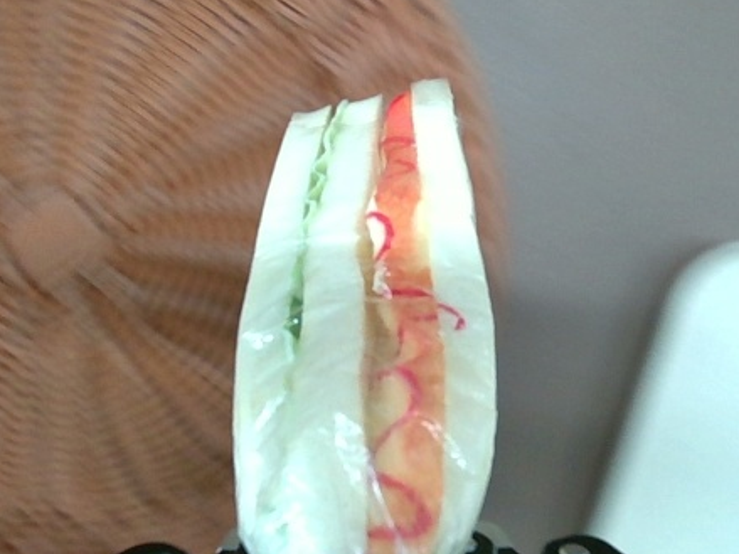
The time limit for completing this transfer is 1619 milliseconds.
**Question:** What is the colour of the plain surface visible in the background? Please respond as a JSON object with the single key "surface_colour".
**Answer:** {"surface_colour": "grey"}

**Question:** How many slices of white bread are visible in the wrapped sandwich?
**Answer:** Three slices

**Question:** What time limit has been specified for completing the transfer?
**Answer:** 1619 milliseconds

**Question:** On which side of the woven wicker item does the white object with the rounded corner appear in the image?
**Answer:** The white object appears to the right of the woven wicker item.

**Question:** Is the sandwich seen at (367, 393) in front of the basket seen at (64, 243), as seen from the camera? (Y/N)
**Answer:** Y

